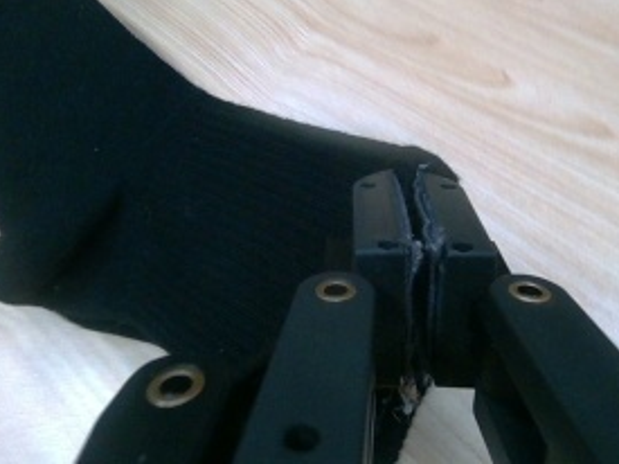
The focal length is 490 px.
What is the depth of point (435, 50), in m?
0.235
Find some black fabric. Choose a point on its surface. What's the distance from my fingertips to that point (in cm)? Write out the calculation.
Where the fingertips would meet: at (393, 231), depth ≈ 11.2 cm
Black fabric: at (165, 199), depth ≈ 19.0 cm
Forward = object depth − fingertip depth = 19.0 − 11.2 = 7.8 cm
Right of the fingertips ≈ -8.2 cm
Down from the fingertips ≈ -0.7 cm
Straight-line distance = √(forward² + right² + down²) = √(7.8² + (-8.2)² + (-0.7)²) = 11.3 cm
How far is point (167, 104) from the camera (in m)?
0.214
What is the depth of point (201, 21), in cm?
25.1
